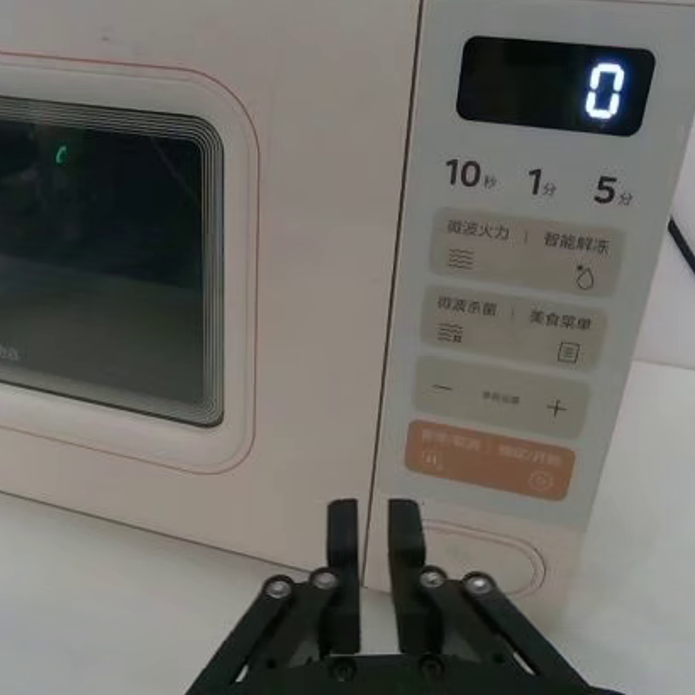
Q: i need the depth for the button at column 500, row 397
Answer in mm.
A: 230 mm
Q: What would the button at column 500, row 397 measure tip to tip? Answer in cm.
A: 5.8 cm
